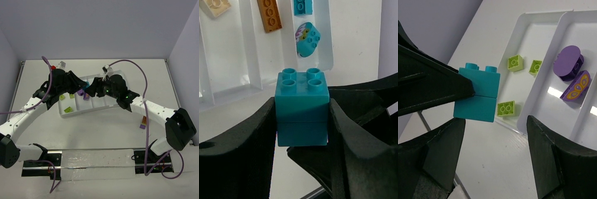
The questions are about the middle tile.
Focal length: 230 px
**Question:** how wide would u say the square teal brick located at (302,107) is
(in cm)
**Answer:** 3.1 cm.

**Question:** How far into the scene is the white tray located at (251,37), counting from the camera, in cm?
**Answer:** 36.7 cm.

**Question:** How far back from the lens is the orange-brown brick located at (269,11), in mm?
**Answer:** 394 mm.

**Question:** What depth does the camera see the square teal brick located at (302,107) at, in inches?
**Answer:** 5.2 in.

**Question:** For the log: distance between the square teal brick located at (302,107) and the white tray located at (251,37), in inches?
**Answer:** 10.3 in.

